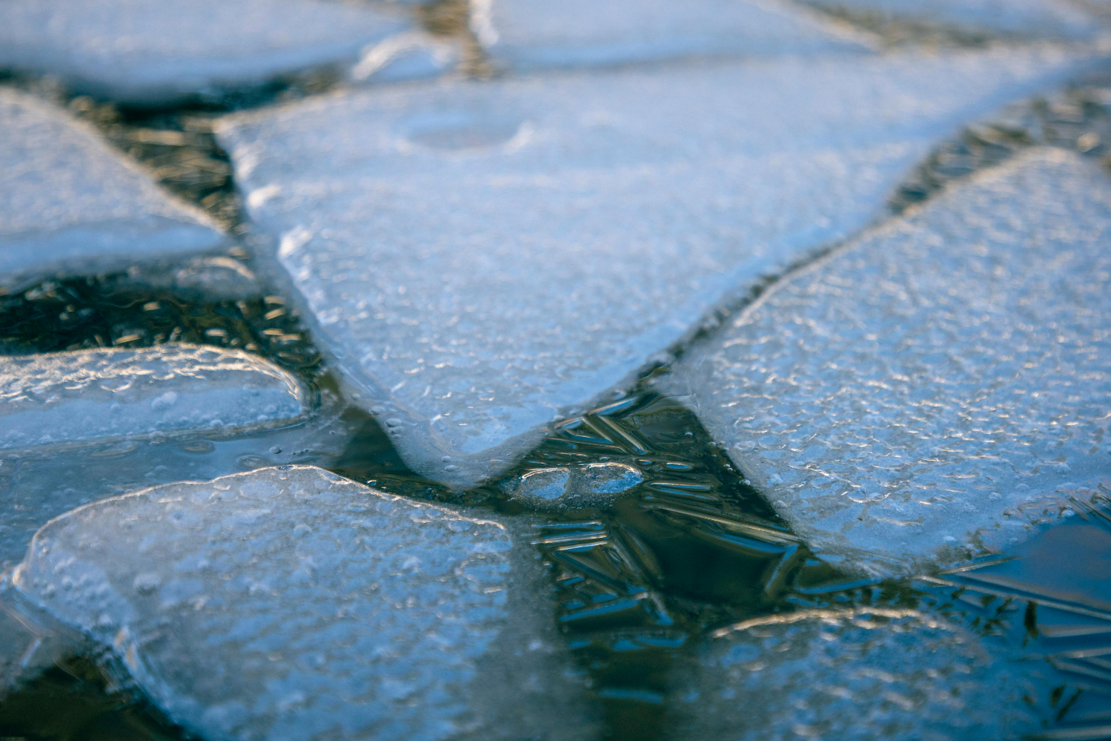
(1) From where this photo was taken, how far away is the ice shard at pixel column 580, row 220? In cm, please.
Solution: About 51.6 cm from the camera.
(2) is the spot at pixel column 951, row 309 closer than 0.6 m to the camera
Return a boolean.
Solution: True
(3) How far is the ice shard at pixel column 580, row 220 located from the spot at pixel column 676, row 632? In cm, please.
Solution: Roughly 23.9 cm.
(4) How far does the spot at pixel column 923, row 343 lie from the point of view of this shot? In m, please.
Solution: 0.452 m or so.
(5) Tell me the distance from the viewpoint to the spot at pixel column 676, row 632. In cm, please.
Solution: About 34.4 cm from the camera.
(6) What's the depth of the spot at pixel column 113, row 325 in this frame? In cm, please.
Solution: It's about 44.7 cm away.
